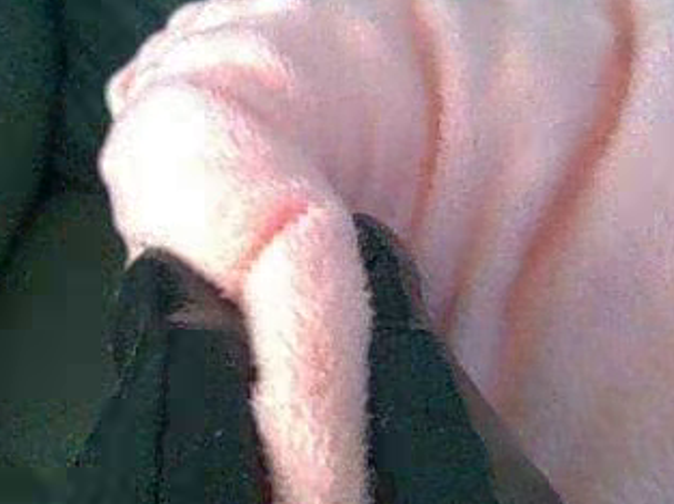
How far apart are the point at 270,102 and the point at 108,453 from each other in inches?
2.05

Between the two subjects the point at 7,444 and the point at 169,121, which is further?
the point at 7,444

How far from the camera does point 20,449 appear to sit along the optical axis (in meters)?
0.40

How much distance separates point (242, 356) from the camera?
0.07 metres

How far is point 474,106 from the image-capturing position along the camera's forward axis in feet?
0.40

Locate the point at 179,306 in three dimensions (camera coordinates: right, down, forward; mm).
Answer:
(-14, 5, 76)

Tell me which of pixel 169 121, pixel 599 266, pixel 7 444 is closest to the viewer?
pixel 169 121

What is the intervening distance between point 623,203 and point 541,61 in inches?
0.90

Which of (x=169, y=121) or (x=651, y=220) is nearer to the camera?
(x=169, y=121)

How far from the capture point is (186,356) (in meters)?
0.07

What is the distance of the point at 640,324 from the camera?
109 millimetres

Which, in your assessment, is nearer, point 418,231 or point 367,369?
point 367,369

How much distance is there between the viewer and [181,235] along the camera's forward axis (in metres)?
0.08

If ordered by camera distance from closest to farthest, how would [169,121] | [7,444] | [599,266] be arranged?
[169,121] < [599,266] < [7,444]

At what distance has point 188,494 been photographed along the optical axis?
0.198 feet

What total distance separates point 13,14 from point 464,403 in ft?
1.74

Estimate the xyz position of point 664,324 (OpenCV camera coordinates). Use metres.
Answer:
(0.038, 0.008, 0.109)

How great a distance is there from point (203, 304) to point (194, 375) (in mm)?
11

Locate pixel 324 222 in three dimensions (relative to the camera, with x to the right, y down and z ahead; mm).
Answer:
(-1, -3, 79)

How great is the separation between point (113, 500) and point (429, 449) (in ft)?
0.08

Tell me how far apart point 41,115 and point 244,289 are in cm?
50.2

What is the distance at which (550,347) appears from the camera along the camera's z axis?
110 millimetres

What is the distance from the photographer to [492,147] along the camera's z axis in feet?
0.39
